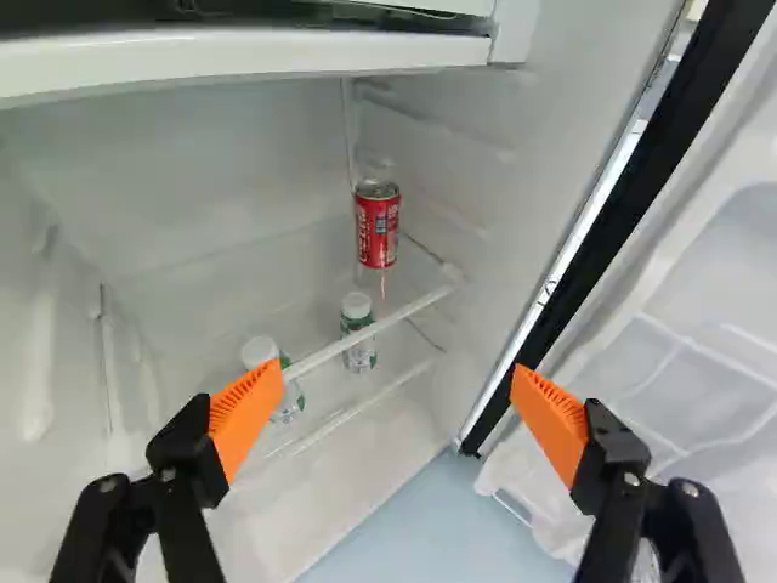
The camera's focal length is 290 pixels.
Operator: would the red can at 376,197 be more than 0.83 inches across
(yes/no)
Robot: Yes
